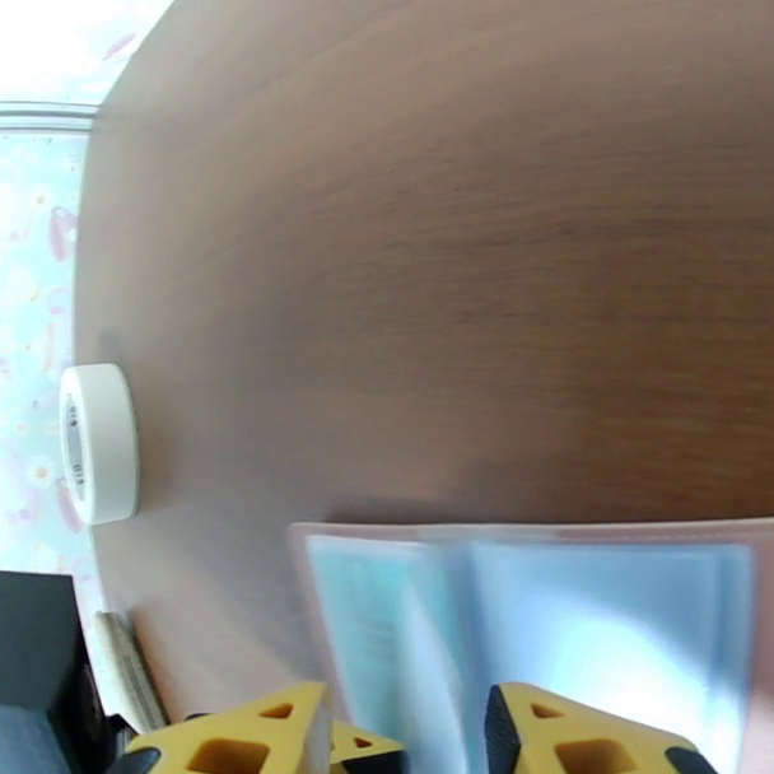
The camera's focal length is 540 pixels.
how far is the tape roll in front of gripper along the direction its pointing
Options: 321 millimetres | 215 millimetres
=> 215 millimetres
How far to the side of the end effector does the tape roll lie?
Options: left: 221 millimetres | right: 221 millimetres
=> left: 221 millimetres
